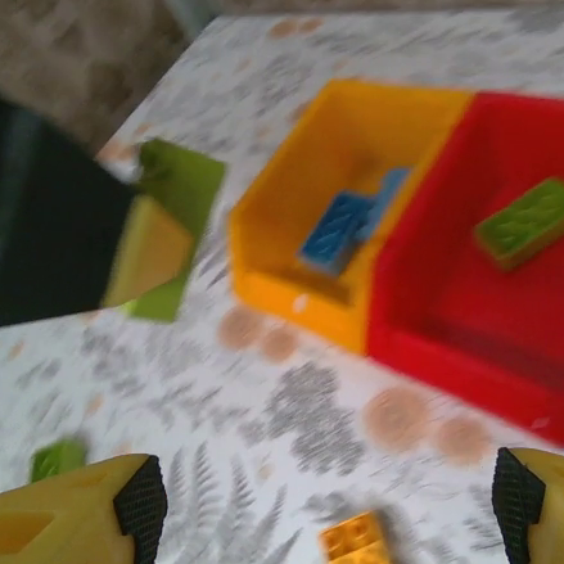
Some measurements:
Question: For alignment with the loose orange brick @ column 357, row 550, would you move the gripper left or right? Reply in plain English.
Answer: To line up with the loose orange brick @ column 357, row 550, the gripper must shift right.

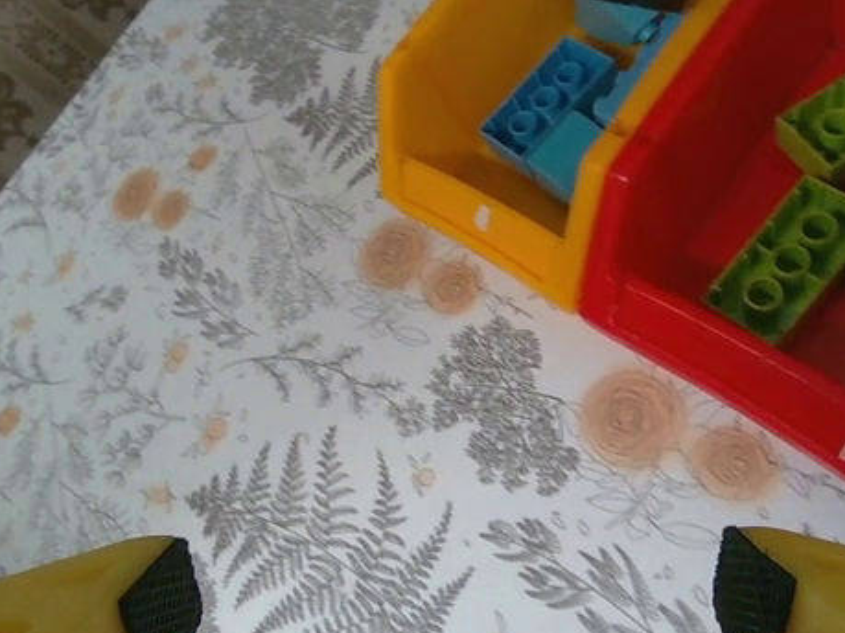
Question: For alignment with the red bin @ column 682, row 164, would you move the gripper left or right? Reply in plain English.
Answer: To line up with the red bin @ column 682, row 164, the gripper must shift right.

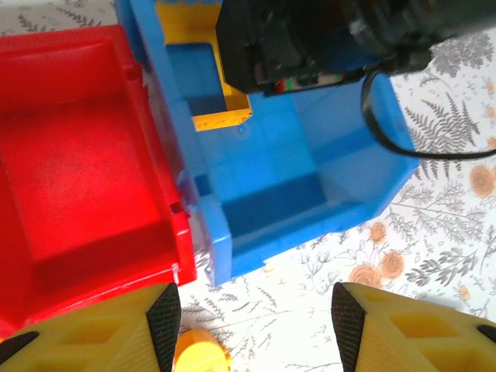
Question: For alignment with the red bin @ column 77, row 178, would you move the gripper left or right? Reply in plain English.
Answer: To line up with the red bin @ column 77, row 178, the gripper must shift left.

